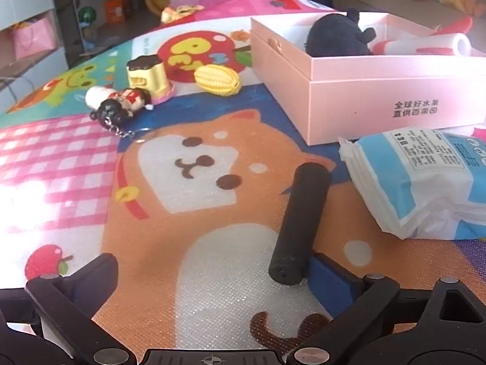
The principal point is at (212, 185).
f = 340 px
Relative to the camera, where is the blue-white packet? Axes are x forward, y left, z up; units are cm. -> (14.0, -10.4, -0.5)
